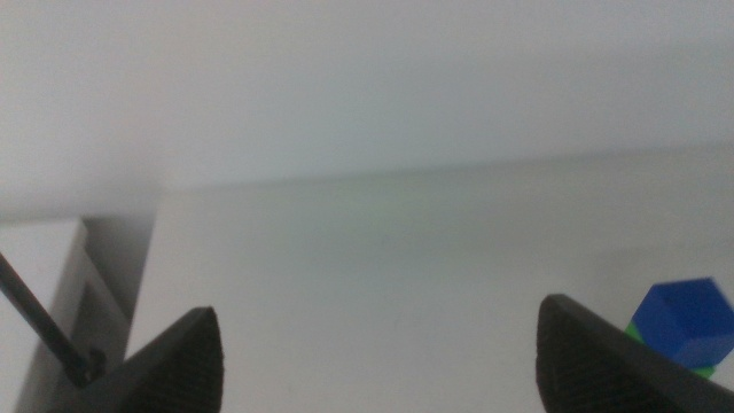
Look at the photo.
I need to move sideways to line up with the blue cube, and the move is 236 millimeters to the right.
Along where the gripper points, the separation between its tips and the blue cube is 232 millimeters.
